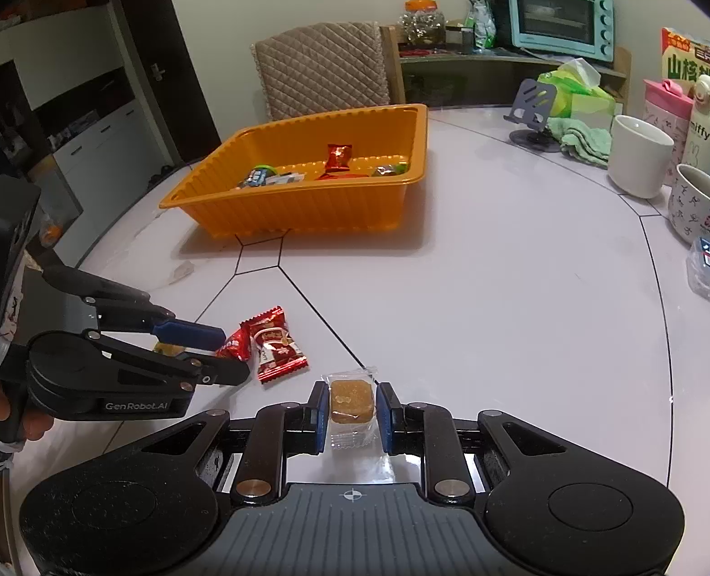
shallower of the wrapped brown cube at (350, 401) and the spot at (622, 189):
the wrapped brown cube at (350, 401)
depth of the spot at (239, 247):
34.4 cm
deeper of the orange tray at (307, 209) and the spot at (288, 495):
the orange tray at (307, 209)
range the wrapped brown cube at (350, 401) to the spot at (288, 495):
8.1 cm
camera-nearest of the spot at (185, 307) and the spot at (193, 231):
the spot at (185, 307)
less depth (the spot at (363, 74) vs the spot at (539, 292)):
the spot at (539, 292)
